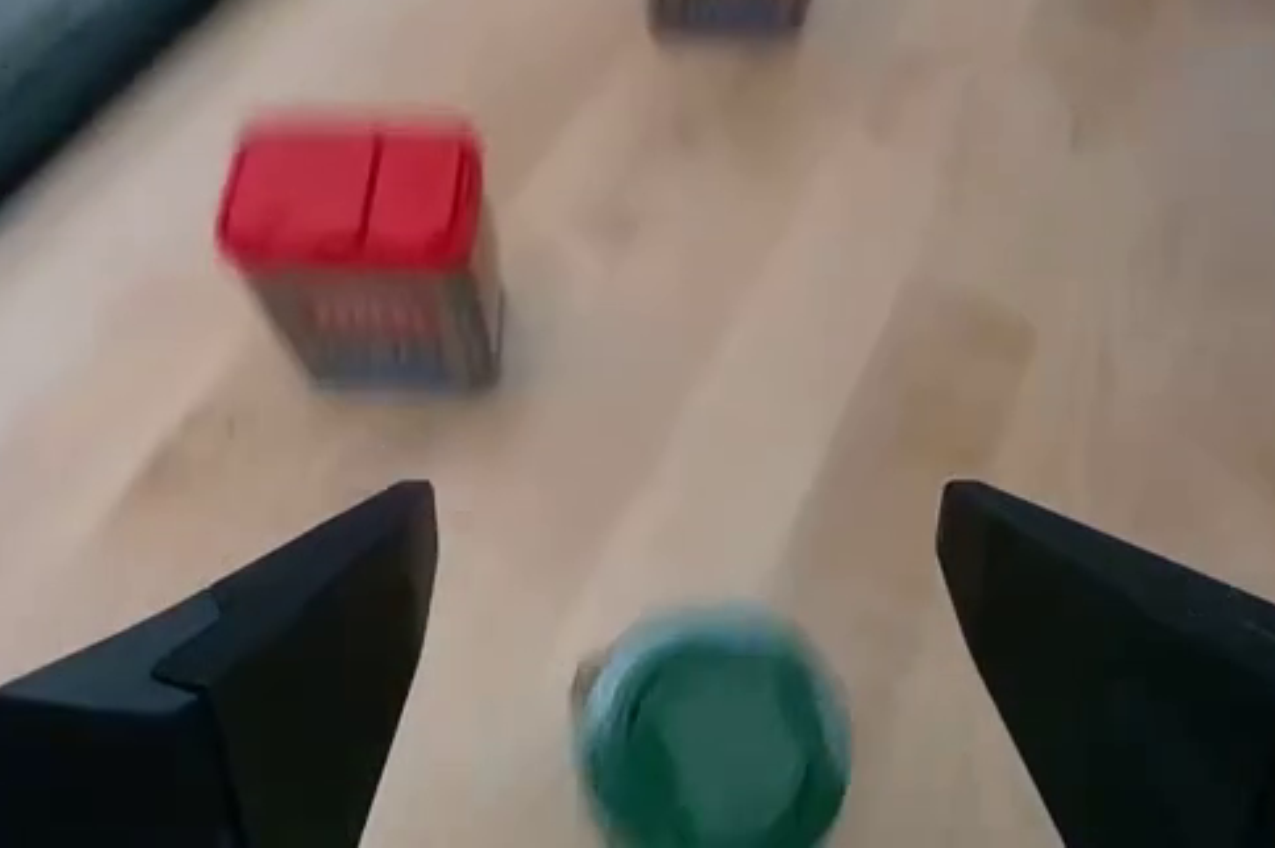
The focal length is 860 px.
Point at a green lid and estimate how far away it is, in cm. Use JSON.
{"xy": [712, 728], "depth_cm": 13.9}
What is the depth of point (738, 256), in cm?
30.6
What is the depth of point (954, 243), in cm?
31.0
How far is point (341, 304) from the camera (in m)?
0.230
